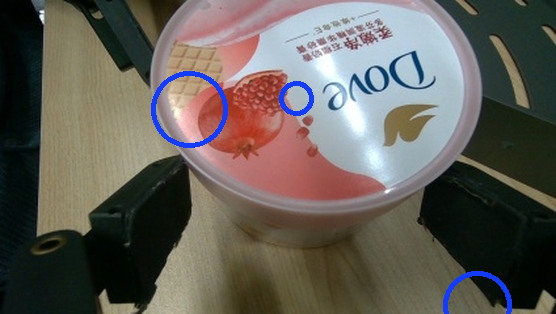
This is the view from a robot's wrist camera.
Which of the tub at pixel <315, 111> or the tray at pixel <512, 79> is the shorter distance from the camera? the tub
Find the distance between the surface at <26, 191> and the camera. 168 millimetres
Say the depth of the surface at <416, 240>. 133 millimetres
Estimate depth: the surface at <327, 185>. 61 millimetres
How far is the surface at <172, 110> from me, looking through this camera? 69 millimetres
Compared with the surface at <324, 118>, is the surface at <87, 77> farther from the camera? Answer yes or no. yes
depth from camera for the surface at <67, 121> 162 millimetres
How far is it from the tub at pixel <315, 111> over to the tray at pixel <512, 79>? 179 millimetres
